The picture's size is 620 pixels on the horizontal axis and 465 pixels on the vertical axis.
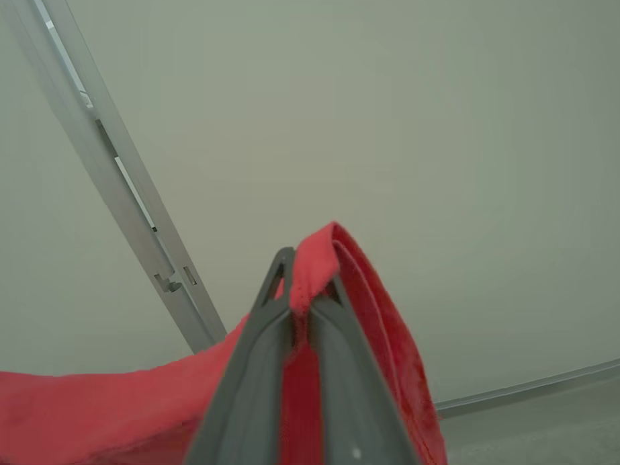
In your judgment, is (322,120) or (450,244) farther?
(450,244)

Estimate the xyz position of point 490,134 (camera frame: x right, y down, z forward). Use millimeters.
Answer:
(247, -135, 462)

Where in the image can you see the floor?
[598, 420]

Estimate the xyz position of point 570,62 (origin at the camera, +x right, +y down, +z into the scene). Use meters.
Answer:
(0.340, -0.221, 0.435)

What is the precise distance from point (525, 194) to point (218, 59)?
47.0 centimetres

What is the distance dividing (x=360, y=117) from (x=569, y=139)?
299mm

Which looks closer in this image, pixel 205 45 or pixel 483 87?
pixel 205 45

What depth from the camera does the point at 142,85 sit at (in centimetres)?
41.5

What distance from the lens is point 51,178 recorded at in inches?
17.62

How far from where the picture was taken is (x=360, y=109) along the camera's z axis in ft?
1.441

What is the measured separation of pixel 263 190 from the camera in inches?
18.49

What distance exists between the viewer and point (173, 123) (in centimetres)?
43.2

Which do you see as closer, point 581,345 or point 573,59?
point 573,59

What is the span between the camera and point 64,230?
47.6cm

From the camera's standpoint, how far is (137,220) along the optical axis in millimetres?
478

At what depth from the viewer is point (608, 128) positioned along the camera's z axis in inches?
18.49

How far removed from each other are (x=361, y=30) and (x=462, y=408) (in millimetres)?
641

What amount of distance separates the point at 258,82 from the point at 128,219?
27.6cm
